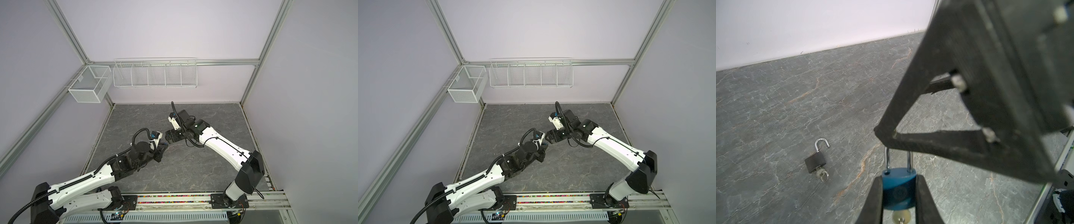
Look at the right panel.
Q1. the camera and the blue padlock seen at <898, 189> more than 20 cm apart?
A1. No.

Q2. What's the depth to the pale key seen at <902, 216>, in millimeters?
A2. 96 mm.

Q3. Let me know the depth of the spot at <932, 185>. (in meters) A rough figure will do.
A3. 0.29 m.

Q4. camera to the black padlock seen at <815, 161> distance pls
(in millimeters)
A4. 271 mm.

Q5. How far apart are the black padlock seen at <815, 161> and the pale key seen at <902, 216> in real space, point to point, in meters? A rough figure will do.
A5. 0.25 m.

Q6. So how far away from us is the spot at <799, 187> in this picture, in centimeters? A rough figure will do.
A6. 25 cm.

